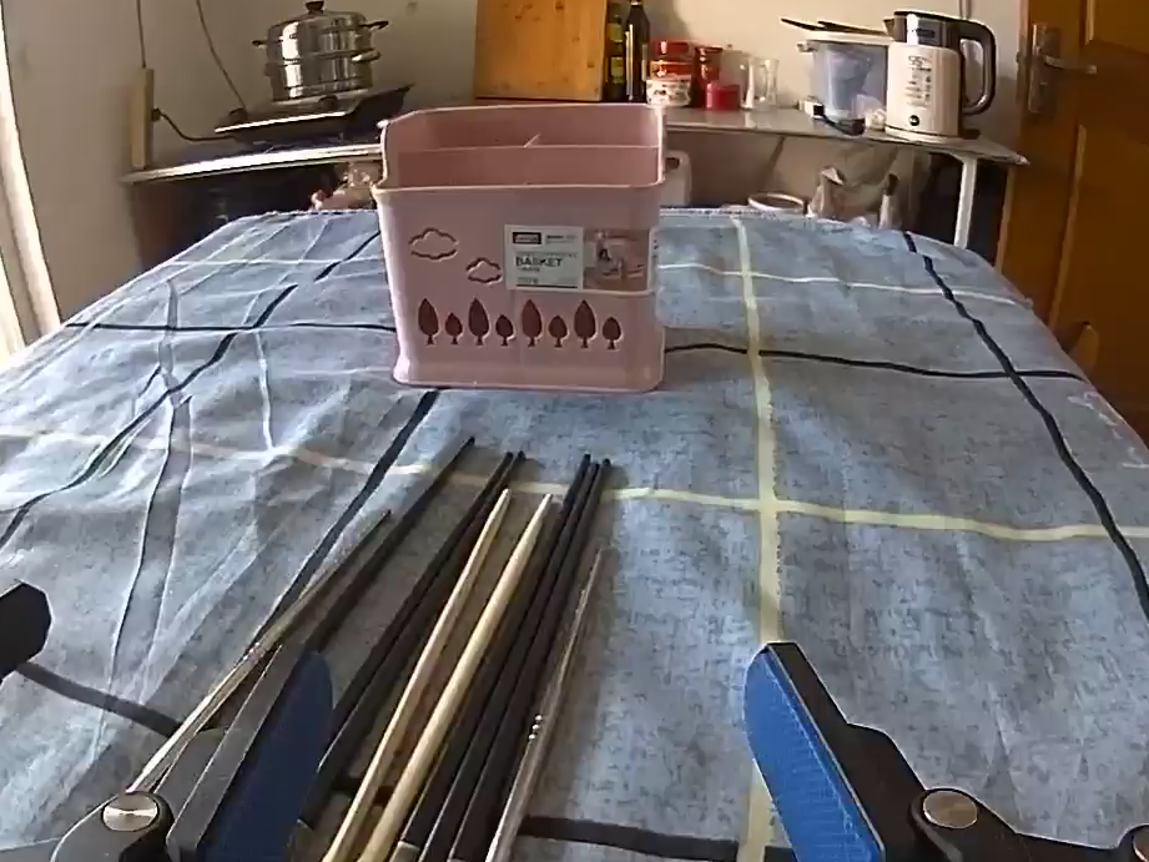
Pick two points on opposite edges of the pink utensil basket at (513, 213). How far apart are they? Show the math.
True size ≈ 14.0 cm
Edge pixels: (383, 247), (654, 247)
Size in the image = 654 - 383 = 271 px
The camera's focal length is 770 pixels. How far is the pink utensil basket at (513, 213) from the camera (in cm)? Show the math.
Depth = focal length * true size / size in the image = 770 * 14.0 / 271 = 39.8 cm
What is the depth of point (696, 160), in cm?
165.0
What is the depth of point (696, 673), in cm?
23.5
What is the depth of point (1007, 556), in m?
0.265
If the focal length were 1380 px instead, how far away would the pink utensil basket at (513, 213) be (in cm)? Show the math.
Depth = focal length * true size / size in the image = 1380 * 14.0 / 271 = 71.3 cm
